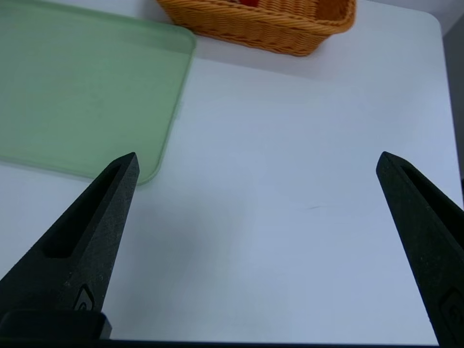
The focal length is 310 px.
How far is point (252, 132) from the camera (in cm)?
43.0
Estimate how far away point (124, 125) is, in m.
0.417
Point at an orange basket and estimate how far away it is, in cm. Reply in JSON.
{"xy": [256, 24], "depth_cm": 42.5}
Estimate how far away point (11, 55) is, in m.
0.446
